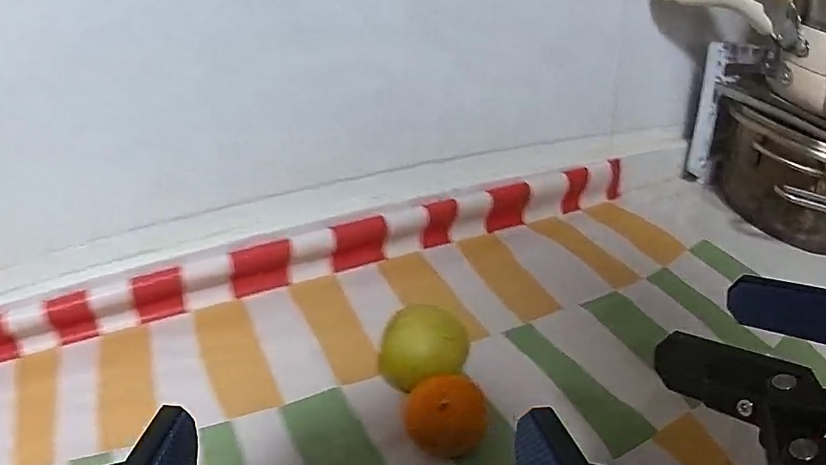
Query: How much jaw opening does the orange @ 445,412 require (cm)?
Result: 4.0 cm
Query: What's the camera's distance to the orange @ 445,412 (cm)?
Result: 23.9 cm
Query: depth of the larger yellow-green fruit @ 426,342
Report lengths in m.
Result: 0.269 m
